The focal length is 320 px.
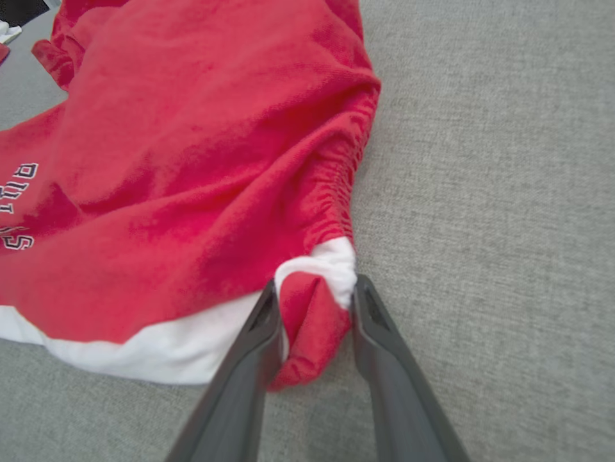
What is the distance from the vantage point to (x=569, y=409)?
7.4 cm

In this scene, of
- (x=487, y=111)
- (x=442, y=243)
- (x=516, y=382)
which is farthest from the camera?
(x=487, y=111)

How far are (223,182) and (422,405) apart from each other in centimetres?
8.3

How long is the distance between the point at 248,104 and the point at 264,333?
0.069 m

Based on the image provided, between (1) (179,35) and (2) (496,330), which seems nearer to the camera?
(2) (496,330)

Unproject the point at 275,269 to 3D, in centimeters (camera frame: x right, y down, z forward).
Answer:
(-1.0, 1.3, 10.1)

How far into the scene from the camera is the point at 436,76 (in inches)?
5.44

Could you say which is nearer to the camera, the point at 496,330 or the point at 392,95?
the point at 496,330

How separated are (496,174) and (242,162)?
0.086m

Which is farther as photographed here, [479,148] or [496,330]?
[479,148]

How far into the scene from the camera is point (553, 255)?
0.299 ft

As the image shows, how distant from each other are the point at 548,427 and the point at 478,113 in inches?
4.17

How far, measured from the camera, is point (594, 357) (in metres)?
0.078

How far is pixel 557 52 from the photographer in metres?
0.132

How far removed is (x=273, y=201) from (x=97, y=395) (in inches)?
3.84

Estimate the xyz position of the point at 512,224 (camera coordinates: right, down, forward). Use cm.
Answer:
(6.4, -0.2, 9.8)

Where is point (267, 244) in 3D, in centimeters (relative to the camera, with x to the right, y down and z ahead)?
(-1.3, 0.4, 10.0)

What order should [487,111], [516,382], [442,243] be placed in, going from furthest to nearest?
[487,111] > [442,243] > [516,382]

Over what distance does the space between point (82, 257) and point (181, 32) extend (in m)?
0.096

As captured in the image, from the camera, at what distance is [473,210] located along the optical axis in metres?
0.103

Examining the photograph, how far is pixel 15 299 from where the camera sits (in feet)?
0.388

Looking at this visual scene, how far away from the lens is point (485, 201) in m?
0.104

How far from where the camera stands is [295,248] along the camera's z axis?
4.01 inches
